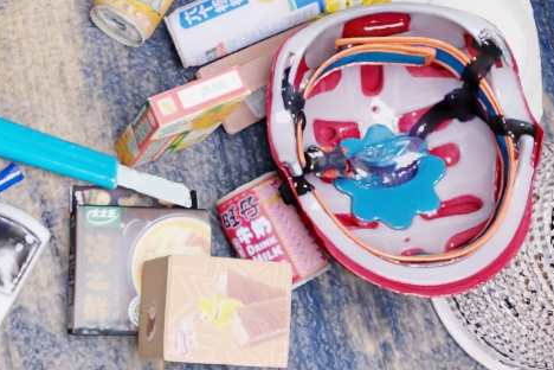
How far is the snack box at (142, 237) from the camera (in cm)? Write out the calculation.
Edge pixels: (124, 188), (124, 335)
Physical span ≈ 12.1 cm
Apparent span = 335 - 188 = 147 px
Focal length ≈ 1090 px
Distance from the camera = focal length * physical span / apparent span = 1090 * 12.1 / 147 = 89.7 cm
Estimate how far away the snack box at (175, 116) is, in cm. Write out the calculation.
Edge pixels: (115, 144), (250, 89)
Physical span ≈ 11.8 cm
Apparent span = sqrt((250 - 115)^2 + (144 - 89)^2) = 146 px
Distance from the camera = focal length * physical span / apparent span = 1090 * 11.8 / 146 = 88.1 cm
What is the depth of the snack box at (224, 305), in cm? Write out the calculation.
Edge pixels: (140, 311), (290, 311)
Physical span ≈ 11.5 cm
Apparent span = 290 - 140 = 150 px
Distance from the camera = focal length * physical span / apparent span = 1090 * 11.5 / 150 = 83.6 cm
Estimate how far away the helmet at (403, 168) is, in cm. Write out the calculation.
Edge pixels: (403, 2), (403, 293)
Physical span ≈ 23.7 cm
Apparent span = 293 - 2 = 291 px
Distance from the camera = focal length * physical span / apparent span = 1090 * 23.7 / 291 = 88.8 cm
